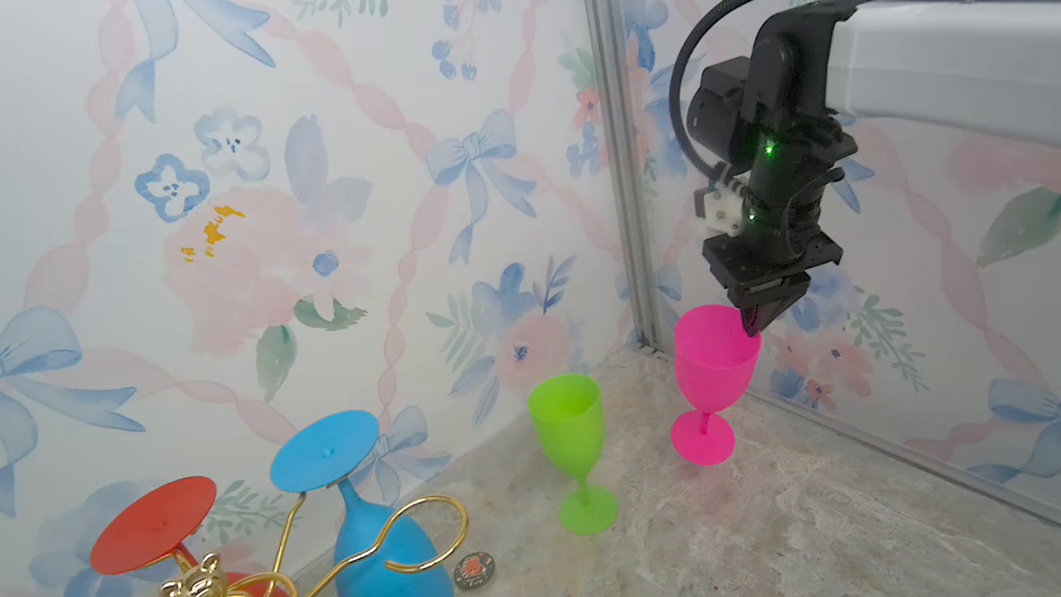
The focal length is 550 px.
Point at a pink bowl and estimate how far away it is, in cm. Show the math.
Position in the image: (716, 352)
Opposite edges: (718, 305), (718, 410)
Size in the image = 410 - 305 = 105 px
True size ~ 10.2 cm
Distance from the camera = focal length * true size / size in the image = 550 * 10.2 / 105 = 53.4 cm
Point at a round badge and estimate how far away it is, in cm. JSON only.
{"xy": [473, 572], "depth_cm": 64.3}
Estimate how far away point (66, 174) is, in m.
0.516
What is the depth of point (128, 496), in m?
0.607
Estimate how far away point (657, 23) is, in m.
0.739
